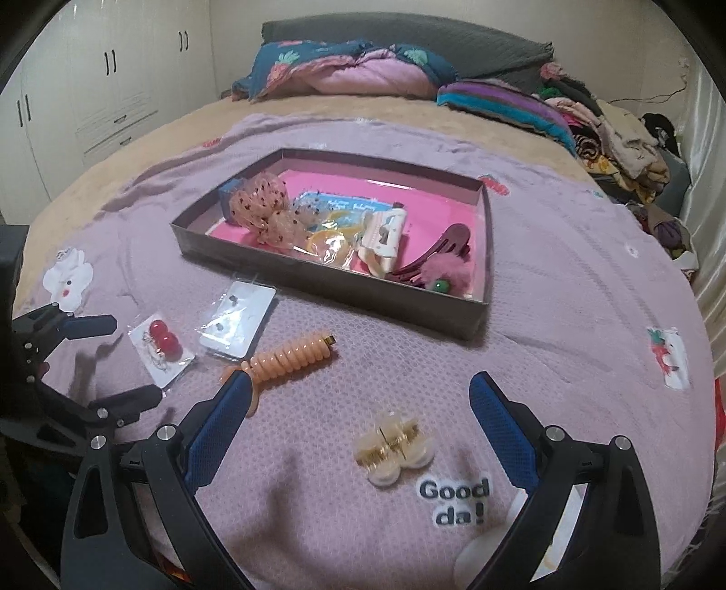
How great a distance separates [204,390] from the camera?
0.165 meters

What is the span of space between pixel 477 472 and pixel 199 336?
8.64 inches

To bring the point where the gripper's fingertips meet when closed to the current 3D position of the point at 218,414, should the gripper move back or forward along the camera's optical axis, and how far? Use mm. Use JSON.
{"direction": "back", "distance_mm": 51}

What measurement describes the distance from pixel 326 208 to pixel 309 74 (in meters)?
1.147

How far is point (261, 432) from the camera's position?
5.98 inches

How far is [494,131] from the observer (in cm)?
72.0

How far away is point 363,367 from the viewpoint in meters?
0.184

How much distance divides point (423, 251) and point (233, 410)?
22.3 centimetres

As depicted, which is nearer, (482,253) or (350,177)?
(482,253)

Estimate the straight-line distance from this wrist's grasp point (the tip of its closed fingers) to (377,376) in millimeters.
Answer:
54

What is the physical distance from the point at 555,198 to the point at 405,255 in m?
0.350

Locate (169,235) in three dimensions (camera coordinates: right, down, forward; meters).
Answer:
(-0.237, -0.077, 0.281)

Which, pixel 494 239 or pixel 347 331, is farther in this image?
pixel 494 239

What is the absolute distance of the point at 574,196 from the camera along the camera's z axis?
408 millimetres

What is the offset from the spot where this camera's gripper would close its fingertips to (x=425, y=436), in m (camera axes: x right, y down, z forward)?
(0.038, 0.046, 0.020)

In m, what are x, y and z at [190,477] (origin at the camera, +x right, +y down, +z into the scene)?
(-0.047, 0.049, 0.054)

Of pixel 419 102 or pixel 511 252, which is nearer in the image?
pixel 511 252

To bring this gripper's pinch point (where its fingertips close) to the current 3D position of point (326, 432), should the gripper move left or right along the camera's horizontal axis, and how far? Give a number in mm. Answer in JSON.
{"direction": "left", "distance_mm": 22}

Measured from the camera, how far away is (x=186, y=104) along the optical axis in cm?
173.4

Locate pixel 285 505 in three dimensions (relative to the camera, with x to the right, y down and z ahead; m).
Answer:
(-0.043, 0.119, 0.123)

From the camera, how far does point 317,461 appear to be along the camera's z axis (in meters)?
0.143

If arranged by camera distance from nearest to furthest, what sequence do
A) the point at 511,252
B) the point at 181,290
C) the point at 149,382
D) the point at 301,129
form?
1. the point at 149,382
2. the point at 181,290
3. the point at 511,252
4. the point at 301,129

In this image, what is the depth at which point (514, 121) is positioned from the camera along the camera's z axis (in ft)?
2.703

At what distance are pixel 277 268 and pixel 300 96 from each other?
126.7 cm

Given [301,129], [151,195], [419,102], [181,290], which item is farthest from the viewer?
[419,102]

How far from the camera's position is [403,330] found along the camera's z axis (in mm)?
203

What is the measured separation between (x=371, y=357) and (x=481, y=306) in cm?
8.3
